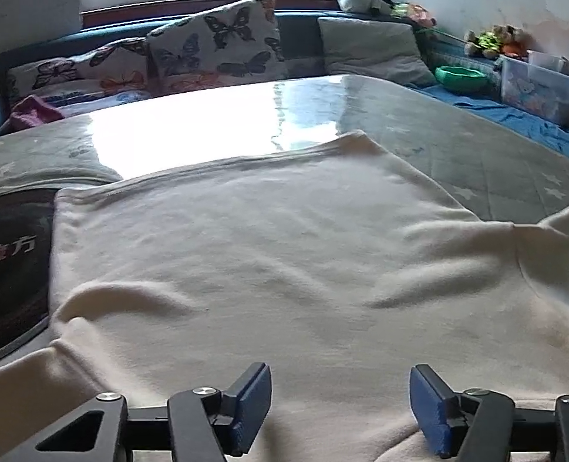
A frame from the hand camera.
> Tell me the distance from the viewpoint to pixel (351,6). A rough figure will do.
It's 230 cm away.
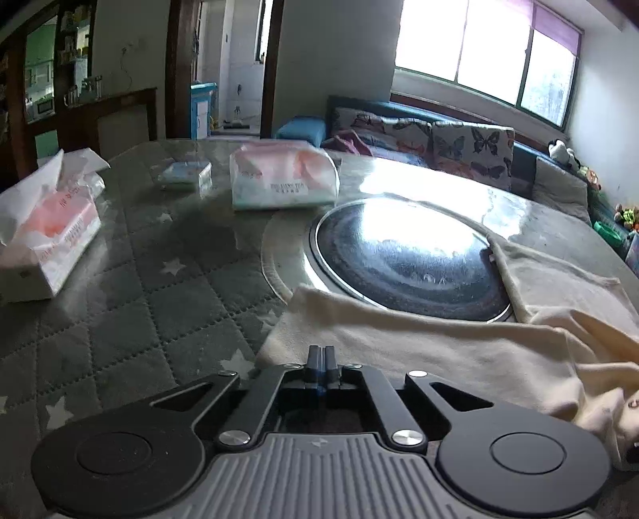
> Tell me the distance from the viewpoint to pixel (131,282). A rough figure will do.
It's 22 cm away.
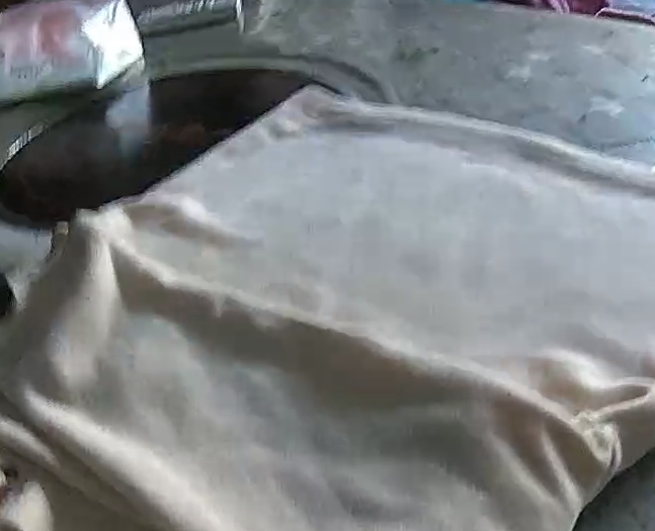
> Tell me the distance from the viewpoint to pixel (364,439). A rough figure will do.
It's 21 cm away.
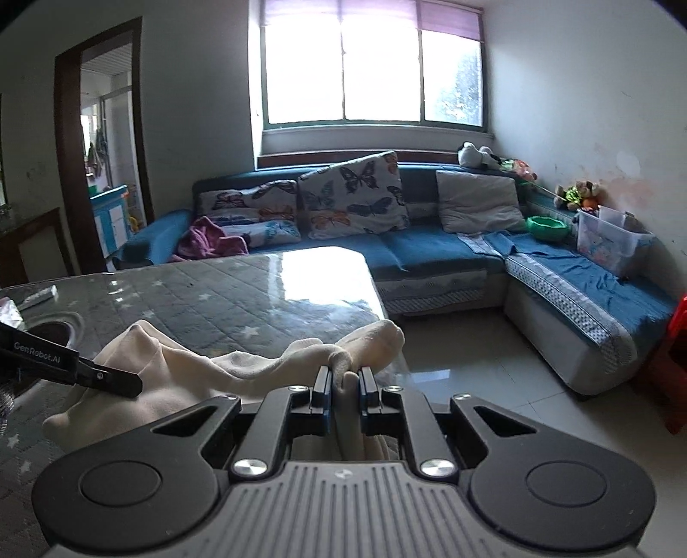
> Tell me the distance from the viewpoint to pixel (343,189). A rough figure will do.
It's 183 cm away.
